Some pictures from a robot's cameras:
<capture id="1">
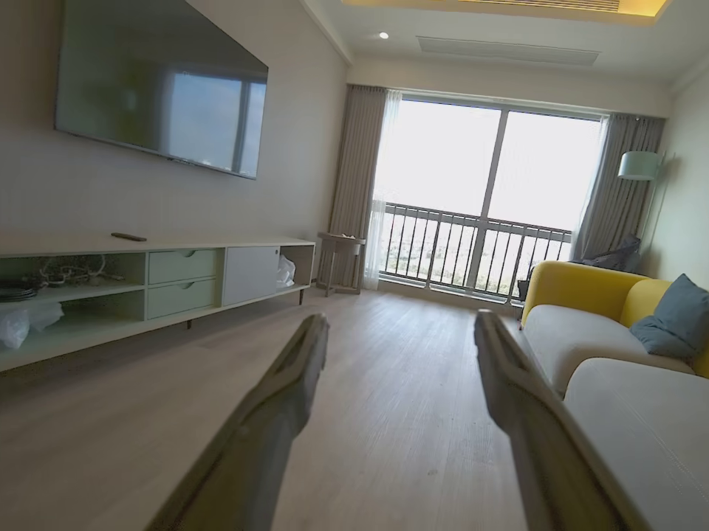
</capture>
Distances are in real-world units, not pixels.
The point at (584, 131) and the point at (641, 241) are 1.06 m apart.
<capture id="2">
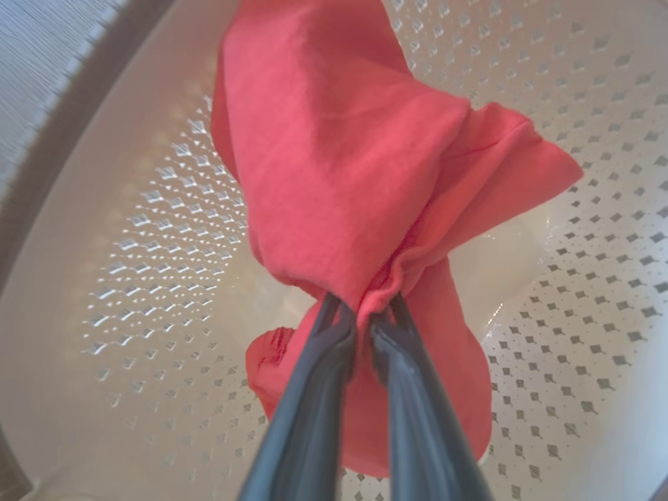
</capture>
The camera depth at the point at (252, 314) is 0.25 m.
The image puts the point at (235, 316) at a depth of 0.24 m.
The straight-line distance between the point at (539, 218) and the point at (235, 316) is 0.22 m.
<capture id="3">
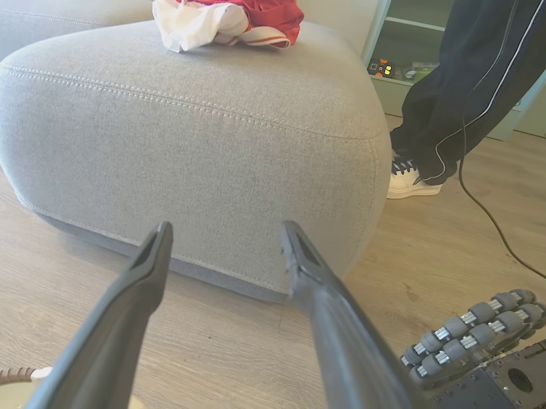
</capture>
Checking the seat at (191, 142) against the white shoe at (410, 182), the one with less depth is the seat.
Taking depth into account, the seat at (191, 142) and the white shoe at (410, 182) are 0.79 m apart.
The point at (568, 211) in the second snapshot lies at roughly 0.20 m from the camera.
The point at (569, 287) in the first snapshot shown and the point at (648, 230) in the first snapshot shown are 1.03 m apart.
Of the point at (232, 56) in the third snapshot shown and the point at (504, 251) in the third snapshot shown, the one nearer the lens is the point at (232, 56) in the third snapshot shown.
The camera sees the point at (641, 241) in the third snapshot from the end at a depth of 2.64 m.
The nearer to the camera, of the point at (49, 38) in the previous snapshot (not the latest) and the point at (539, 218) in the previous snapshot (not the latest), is the point at (539, 218) in the previous snapshot (not the latest).
